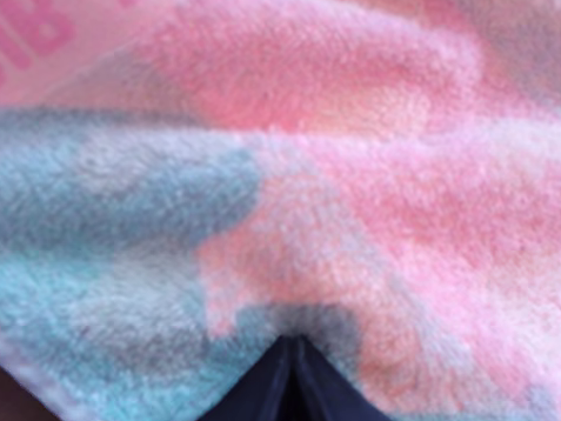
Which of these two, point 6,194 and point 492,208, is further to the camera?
point 492,208

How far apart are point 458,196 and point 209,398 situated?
0.271 feet

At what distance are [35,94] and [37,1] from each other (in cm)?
2.4

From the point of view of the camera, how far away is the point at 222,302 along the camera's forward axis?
4.87 inches

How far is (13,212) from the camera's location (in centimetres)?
11.9

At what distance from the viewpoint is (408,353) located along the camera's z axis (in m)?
0.126

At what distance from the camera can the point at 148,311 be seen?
0.120 meters

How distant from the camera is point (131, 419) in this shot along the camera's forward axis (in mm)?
115

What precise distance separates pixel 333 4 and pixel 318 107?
30 mm

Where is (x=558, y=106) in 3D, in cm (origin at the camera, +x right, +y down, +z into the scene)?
(8.2, -3.1, 16.2)

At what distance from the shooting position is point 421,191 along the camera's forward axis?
0.142 metres

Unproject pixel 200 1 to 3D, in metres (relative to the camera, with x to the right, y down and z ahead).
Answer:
(-0.021, -0.054, 0.142)

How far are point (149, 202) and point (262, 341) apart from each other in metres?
0.042

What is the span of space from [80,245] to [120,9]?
6.0 cm

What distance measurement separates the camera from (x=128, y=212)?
125 mm

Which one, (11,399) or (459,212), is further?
(459,212)

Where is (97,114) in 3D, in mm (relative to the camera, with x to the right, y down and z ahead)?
(-45, -23, 131)

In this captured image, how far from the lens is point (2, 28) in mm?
129

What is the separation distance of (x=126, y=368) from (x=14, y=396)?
2.5cm

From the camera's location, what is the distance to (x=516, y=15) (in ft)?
0.533
